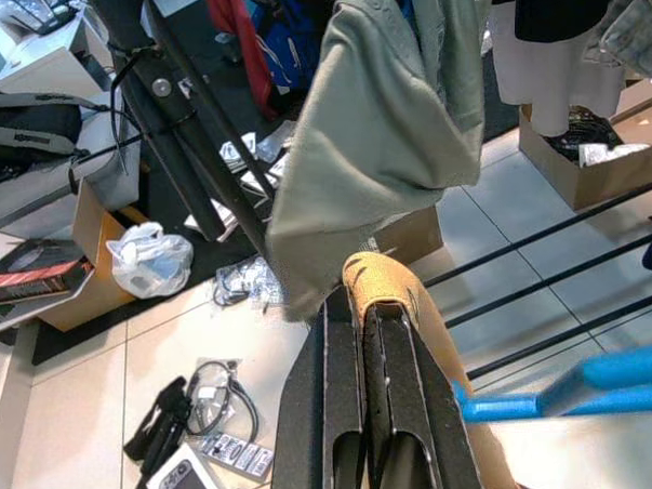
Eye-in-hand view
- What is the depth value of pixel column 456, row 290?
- 1006 millimetres
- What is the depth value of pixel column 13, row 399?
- 1179 millimetres
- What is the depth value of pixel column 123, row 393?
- 1136 millimetres
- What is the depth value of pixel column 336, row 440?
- 65 millimetres
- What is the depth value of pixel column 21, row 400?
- 1196 millimetres
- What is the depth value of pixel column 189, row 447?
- 961 millimetres
